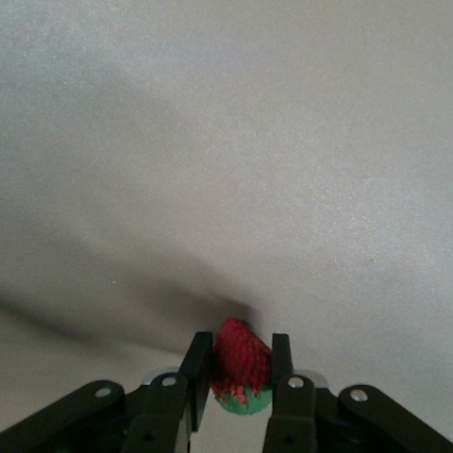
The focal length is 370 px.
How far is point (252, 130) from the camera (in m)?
0.15
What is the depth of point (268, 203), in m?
0.16
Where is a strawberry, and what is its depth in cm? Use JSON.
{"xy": [243, 358], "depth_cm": 14.6}
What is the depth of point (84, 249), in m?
0.15
